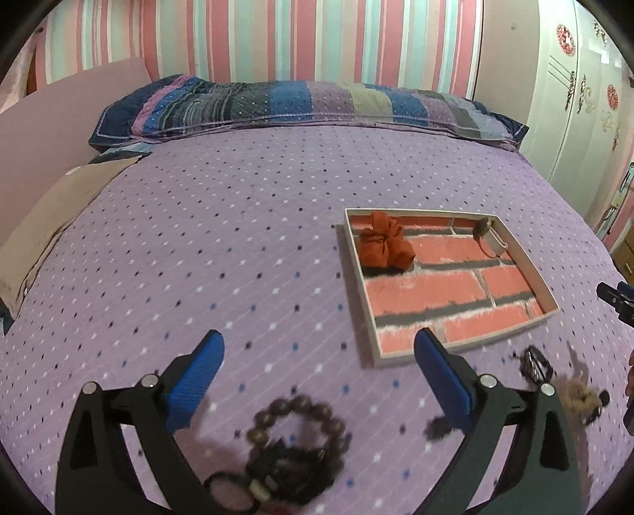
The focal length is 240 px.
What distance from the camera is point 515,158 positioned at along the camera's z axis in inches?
33.18

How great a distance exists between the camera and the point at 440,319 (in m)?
0.280

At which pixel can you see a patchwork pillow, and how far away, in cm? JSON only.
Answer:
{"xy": [297, 103], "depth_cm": 81.1}

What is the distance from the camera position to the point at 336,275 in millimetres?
328

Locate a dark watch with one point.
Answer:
[537, 362]

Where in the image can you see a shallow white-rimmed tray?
(358,294)

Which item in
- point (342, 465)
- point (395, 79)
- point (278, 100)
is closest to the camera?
point (342, 465)

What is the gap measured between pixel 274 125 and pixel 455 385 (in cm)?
97.1

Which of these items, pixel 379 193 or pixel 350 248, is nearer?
pixel 350 248

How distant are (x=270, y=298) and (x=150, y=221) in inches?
13.07

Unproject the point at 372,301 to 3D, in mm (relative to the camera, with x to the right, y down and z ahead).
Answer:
(69, 52, 299)

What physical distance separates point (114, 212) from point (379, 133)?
34.70 inches

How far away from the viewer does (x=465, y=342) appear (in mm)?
221

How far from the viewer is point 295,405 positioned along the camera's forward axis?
0.677ft

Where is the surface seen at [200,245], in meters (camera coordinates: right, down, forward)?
(-0.191, -0.023, 0.367)

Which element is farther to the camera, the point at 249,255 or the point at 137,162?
the point at 137,162

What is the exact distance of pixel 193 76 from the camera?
1105 mm

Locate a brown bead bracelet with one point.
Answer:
(297, 428)

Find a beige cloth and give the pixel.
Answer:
[51, 210]

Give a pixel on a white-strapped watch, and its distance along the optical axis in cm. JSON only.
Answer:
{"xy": [489, 236], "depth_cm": 35.6}

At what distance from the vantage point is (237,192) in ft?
1.580

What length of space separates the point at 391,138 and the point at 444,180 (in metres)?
0.316

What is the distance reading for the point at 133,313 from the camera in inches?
10.47
